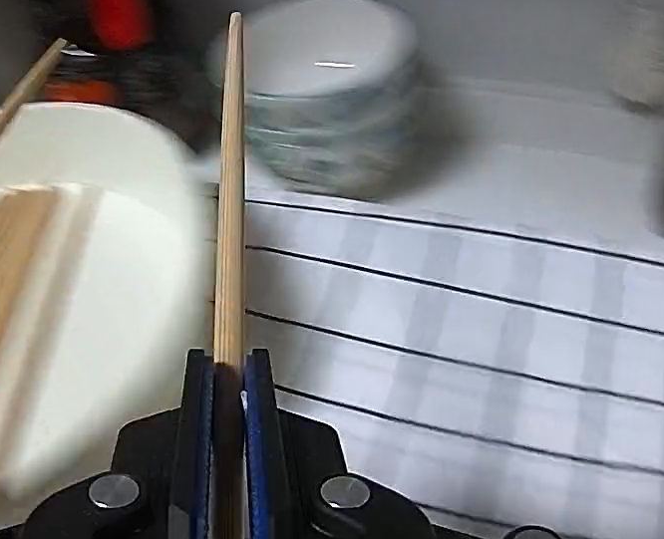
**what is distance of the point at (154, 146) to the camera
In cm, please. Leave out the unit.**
31.5

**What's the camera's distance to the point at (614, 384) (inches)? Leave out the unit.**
11.2

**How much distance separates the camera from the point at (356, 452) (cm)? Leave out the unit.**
27.1

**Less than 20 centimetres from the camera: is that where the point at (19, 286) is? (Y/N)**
N

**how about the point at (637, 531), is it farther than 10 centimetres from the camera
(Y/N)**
Y

